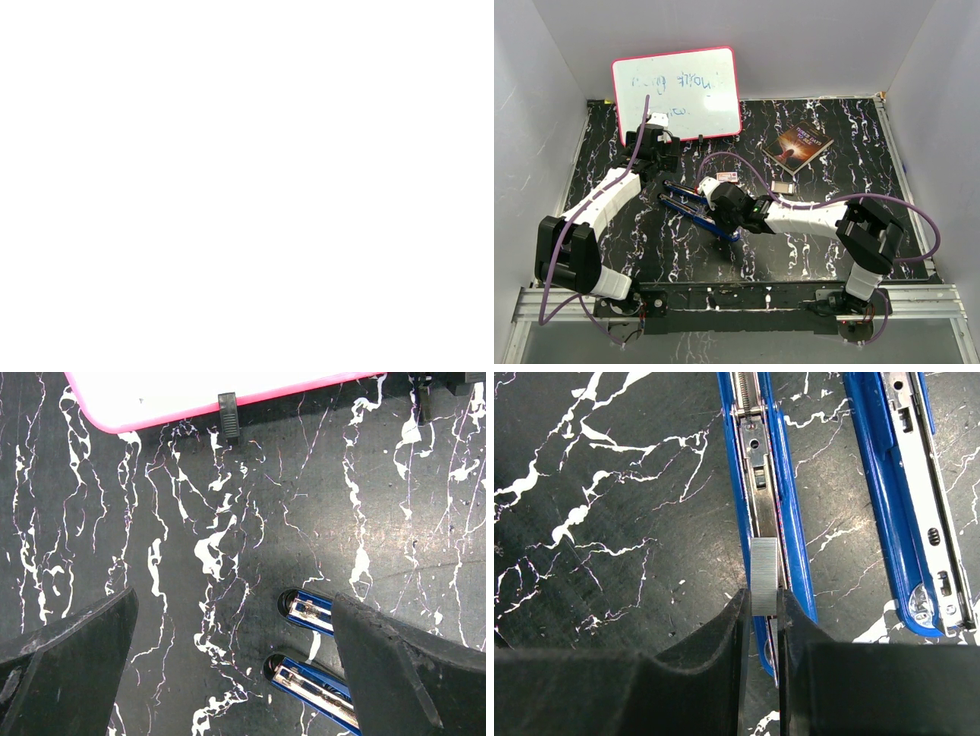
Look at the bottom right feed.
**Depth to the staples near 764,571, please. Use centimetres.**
14.5 cm.

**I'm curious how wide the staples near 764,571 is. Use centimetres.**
1.2 cm.

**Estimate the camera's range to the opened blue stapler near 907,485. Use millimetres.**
151 mm.

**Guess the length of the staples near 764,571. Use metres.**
0.035 m.

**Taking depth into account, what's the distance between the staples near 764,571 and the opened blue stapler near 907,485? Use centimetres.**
7.6 cm.

